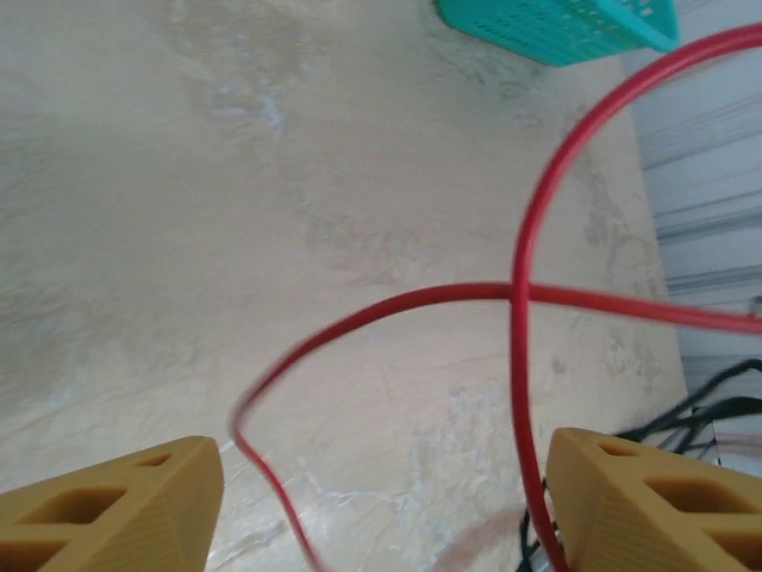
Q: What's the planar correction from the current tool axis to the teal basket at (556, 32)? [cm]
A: right 14.3 centimeters, then up 9.1 centimeters
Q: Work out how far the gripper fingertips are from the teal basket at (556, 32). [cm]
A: roughly 39.6 centimeters
